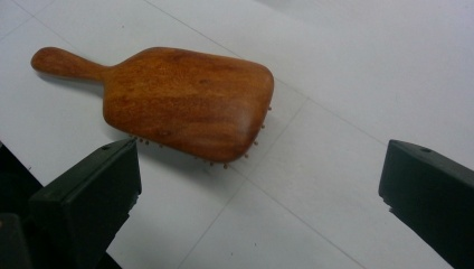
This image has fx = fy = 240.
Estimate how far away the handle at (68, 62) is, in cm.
22.0
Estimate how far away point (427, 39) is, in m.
0.239
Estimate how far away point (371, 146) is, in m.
0.203
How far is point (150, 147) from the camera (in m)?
0.212
